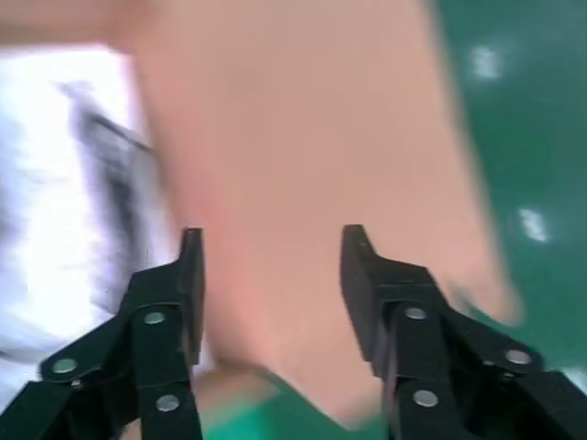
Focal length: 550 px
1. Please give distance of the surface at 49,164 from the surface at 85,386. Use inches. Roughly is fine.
It's about 10 in.
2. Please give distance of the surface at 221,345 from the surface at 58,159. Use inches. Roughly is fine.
It's about 6 in.
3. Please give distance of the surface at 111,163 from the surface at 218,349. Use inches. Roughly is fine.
It's about 6 in.
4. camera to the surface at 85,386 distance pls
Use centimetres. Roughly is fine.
About 10 cm from the camera.
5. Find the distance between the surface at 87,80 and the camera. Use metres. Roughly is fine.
Estimated at 0.35 m.
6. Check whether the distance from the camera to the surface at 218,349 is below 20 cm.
no
